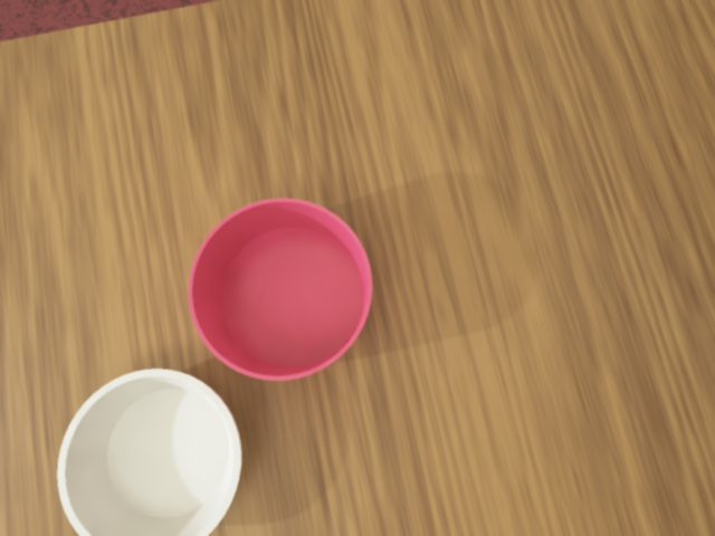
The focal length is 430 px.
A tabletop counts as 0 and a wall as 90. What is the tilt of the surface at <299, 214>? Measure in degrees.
87
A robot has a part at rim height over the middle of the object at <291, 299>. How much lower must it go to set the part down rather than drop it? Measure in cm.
4.8
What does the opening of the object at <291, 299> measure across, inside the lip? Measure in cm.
10.4
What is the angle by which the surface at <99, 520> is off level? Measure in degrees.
71
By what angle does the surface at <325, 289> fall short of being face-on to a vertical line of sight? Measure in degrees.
0
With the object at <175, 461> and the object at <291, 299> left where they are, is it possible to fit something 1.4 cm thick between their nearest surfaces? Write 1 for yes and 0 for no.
1
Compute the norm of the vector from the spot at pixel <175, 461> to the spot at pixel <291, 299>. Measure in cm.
12.9
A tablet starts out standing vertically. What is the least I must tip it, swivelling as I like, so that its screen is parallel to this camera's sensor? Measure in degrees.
80
